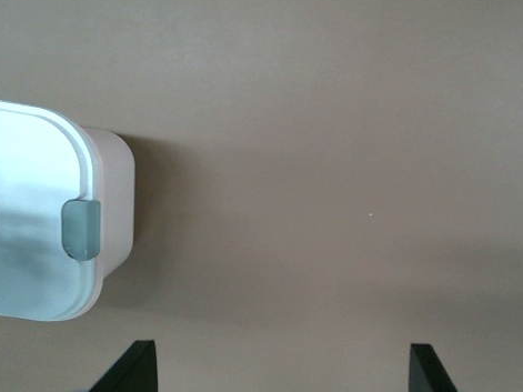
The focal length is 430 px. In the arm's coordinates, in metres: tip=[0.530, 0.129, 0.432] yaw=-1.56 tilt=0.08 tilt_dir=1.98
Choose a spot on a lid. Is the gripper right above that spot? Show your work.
Lid: at (28, 202)
Spot straight below the gripper: (327, 195)
Offset right in the picture ~ -0.310 m
Offset up in the picture ~ 0.017 m
Picture right, in the arm's axes = (cos(yaw), sin(yaw)) = (cos(-1.56), sin(-1.56)) = (0.011, -1.000)
Picture up, in the arm's axes = (-sin(yaw), cos(yaw)) = (1.000, 0.011)
Move = offset right * picture right + offset up * picture up = -0.310 * (0.011, -1.000) + 0.017 * (1.000, 0.011) = (0.014, 0.310) m
Goal = tip + move = (0.530, 0.129) + (0.014, 0.310) = (0.544, 0.439) m
Distance to move = sqrt(0.014**2 + 0.310**2) = 0.310 m
Lined up (within 0.02 m)? 0.310 >= 0.02, so no
